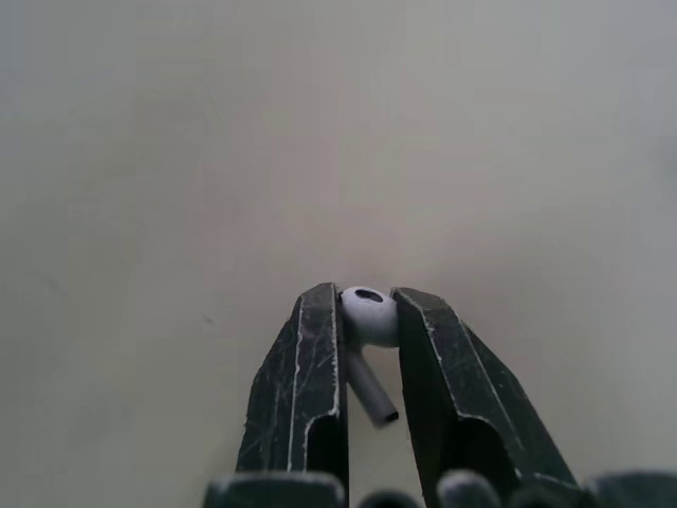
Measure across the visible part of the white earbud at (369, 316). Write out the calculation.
Physical size ≈ 1.3 cm
Endpoints: (368, 288), (371, 344)
Size in pixels = √((371 − 368)² + (344 − 288)²) = 56 px
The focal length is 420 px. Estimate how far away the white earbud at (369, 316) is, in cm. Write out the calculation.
Depth = focal length × physical size ÷ size in pixels = 420 × 1.3 ÷ 56 = 9.8 cm
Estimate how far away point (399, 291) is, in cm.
9.5
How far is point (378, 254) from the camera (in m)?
0.10
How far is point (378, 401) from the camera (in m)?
0.09
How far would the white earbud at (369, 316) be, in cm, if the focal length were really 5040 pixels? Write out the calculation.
Depth = focal length × physical size ÷ size in pixels = 5040 × 1.3 ÷ 56 = 117.0 cm
